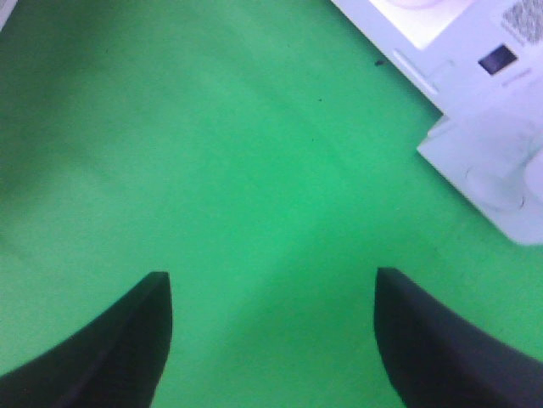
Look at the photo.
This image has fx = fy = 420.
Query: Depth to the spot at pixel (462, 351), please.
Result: 8.2 centimetres
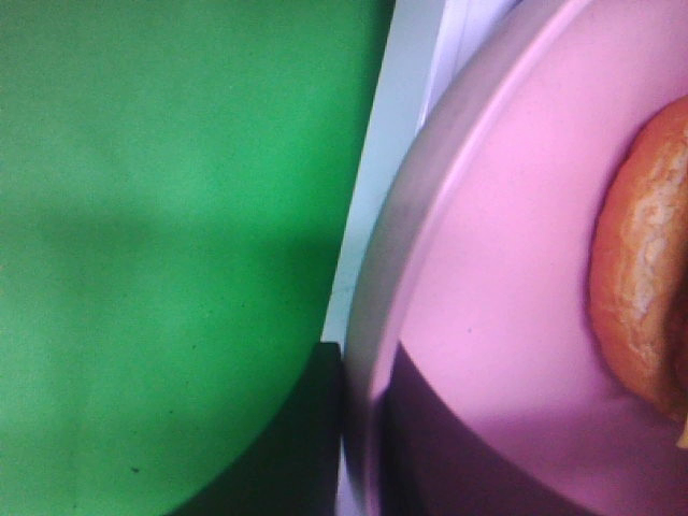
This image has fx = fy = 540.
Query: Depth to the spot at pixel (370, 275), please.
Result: 9.7 centimetres
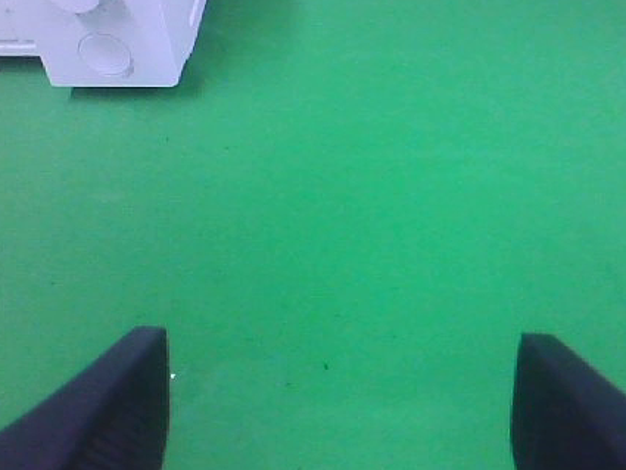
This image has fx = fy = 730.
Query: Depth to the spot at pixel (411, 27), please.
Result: 57.7 centimetres
